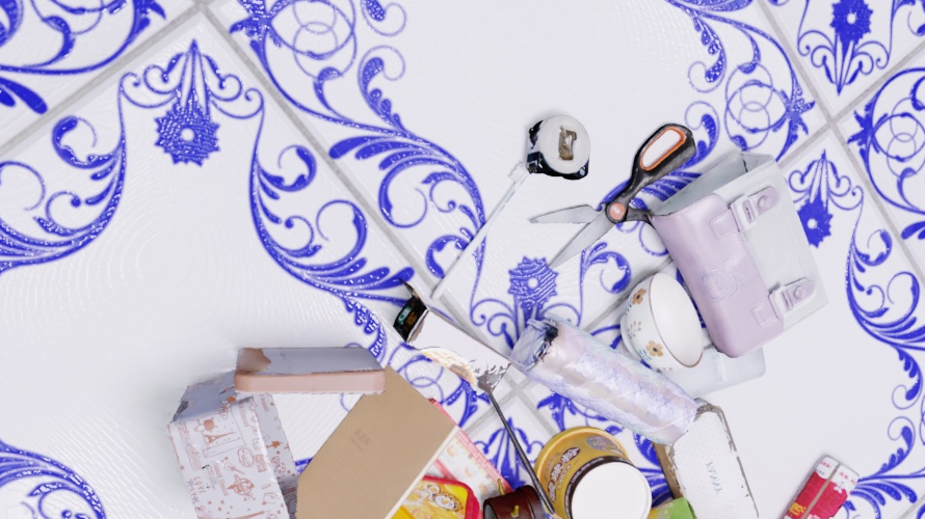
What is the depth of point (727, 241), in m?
1.036
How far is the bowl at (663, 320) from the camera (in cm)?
108.5
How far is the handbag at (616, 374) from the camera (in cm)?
104.5
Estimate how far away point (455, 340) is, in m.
0.964
